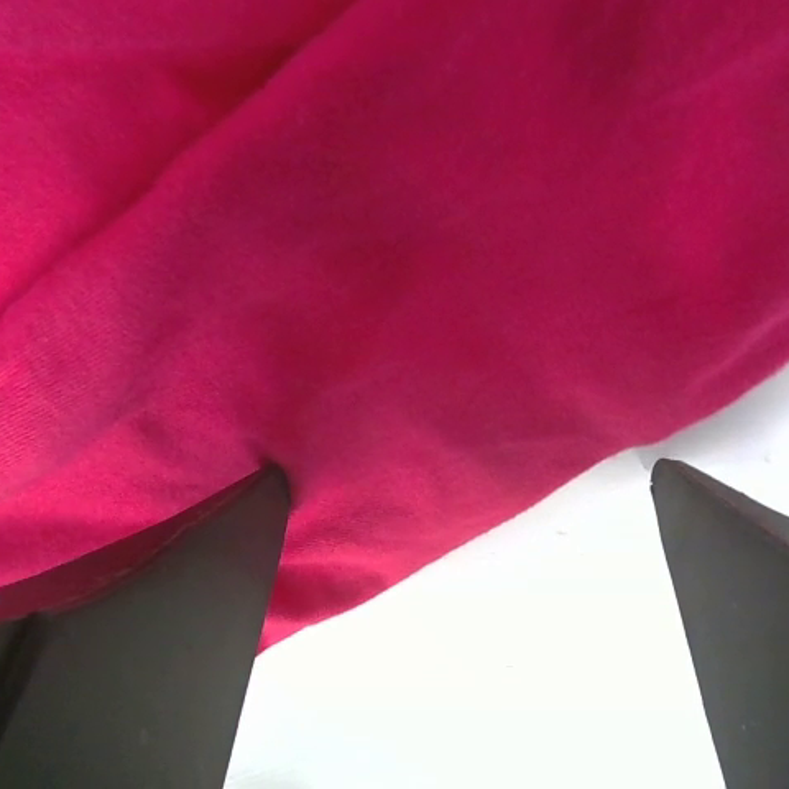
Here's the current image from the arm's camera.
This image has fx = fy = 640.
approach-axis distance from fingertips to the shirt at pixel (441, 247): 18 mm.
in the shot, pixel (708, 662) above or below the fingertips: Below.
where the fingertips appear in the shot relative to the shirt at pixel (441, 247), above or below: Below.
